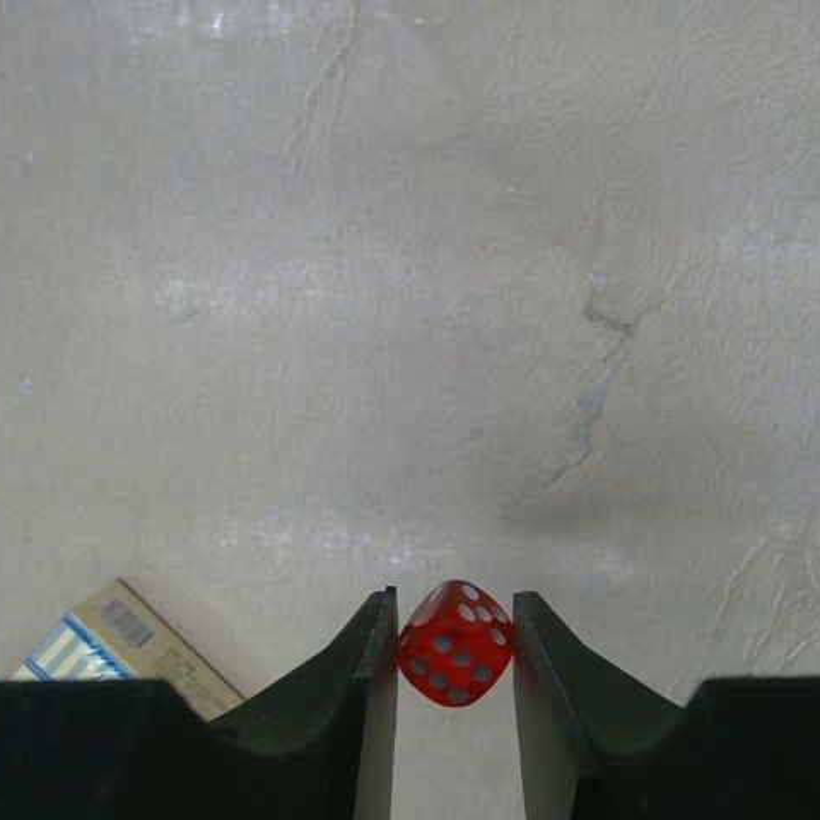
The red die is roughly 2 cm across.
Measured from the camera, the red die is 14 cm away.
